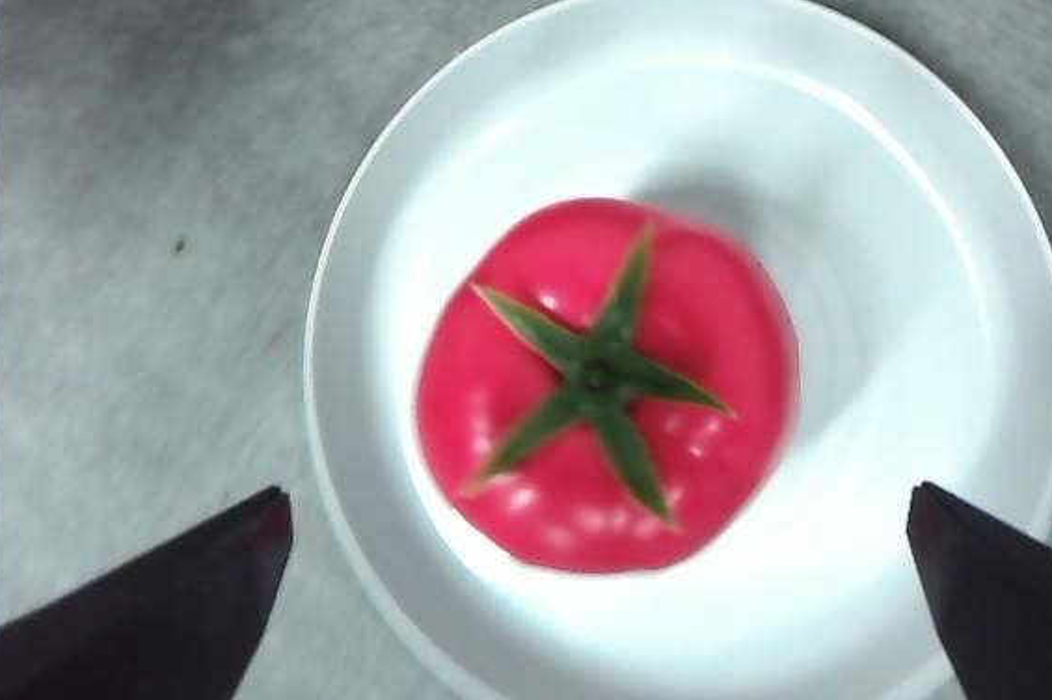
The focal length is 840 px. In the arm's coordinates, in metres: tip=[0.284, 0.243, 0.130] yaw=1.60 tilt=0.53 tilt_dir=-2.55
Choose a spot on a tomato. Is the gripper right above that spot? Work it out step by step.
Tomato: at (607, 401)
Going straight down, the gripper lands at: (646, 488)
Error right in the image ~ -0.007 m
Error up in the image ~ 0.015 m
Image right, in the arm's axes = (cos(yaw), sin(yaw)) = (cos(1.60), sin(1.60)) = (-0.029, 1.000)
Image up, in the arm's axes = (-sin(yaw), cos(yaw)) = (-1.000, -0.029)
Move = error right * image right + error up * image up = -0.007 * (-0.029, 1.000) + 0.015 * (-1.000, -0.029) = (-0.015, -0.007) m
Goal = tip + move = (0.284, 0.243) + (-0.015, -0.007) = (0.269, 0.236) m
Length of the move = sqrt((-0.015)**2 + (-0.007)**2) = 0.017 m
Lined up (within 0.02 m)? 0.017 < 0.02, so yes
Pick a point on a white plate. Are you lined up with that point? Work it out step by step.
White plate: at (747, 108)
Going straight down, the gripper lands at: (646, 488)
Error right in the image ~ 0.011 m
Error up in the image ~ 0.087 m
Image right, in the arm's axes = (cos(yaw), sin(yaw)) = (cos(1.60), sin(1.60)) = (-0.029, 1.000)
Image up, in the arm's axes = (-sin(yaw), cos(yaw)) = (-1.000, -0.029)
Move = error right * image right + error up * image up = 0.011 * (-0.029, 1.000) + 0.087 * (-1.000, -0.029) = (-0.087, 0.008) m
Goal = tip + move = (0.284, 0.243) + (-0.087, 0.008) = (0.197, 0.251) m
Length of the move = sqrt((-0.087)**2 + 0.008**2) = 0.087 m
Lined up (within 0.02 m)? 0.087 >= 0.02, so no
